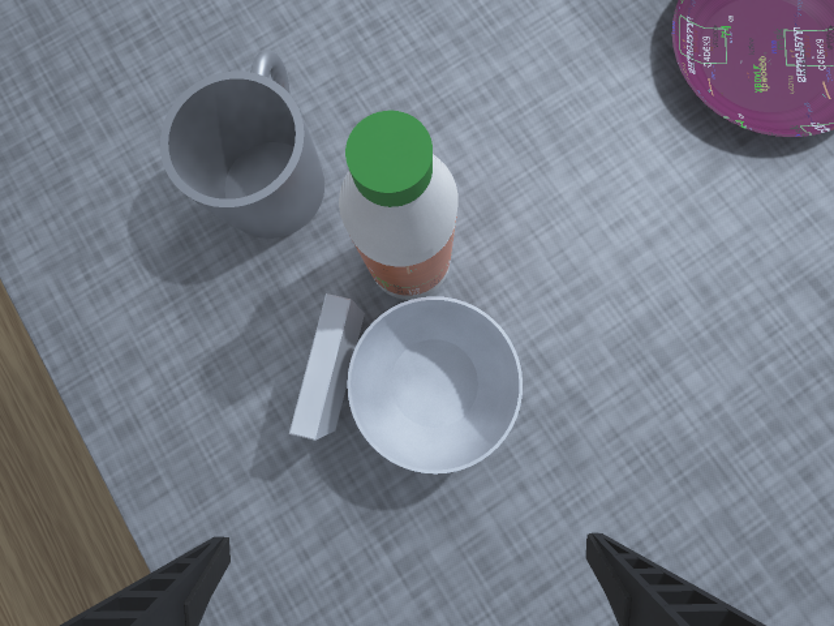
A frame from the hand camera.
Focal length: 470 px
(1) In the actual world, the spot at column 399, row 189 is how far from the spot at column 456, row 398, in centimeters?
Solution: 16.1 centimeters
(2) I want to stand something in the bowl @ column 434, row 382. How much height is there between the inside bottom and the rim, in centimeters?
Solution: 4.5 centimeters
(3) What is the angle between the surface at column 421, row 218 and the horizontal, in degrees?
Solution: 66 degrees
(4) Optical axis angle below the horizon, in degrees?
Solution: 81 degrees
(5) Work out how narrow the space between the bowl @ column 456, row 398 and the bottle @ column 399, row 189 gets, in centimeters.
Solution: 0.8 centimeters
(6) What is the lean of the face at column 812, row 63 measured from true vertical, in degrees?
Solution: 90 degrees
